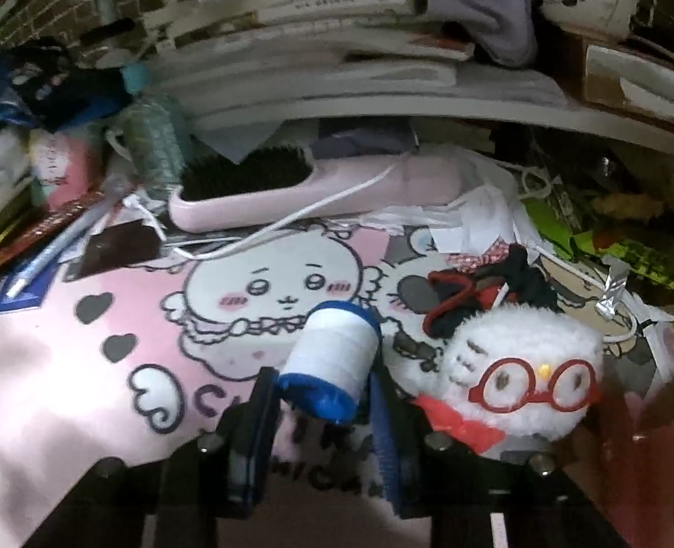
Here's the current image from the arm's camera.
What's the distance to the spot at (501, 412) from the camera position? Round it. Say it as you would aloud. ten centimetres
what is distance between the spot at (111, 82) and the spot at (328, 96)
Round it. Say it as you would aloud. twenty centimetres
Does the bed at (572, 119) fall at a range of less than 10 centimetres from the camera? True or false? not visible
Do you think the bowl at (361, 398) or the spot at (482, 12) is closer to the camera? bowl not found
How far does the pink hairbrush at (301, 189) lie from the point of view of this shot? Round it. Say it as you would aloud. twenty-one centimetres
Find the pink cartoon mat and give the pixel. (40, 355)
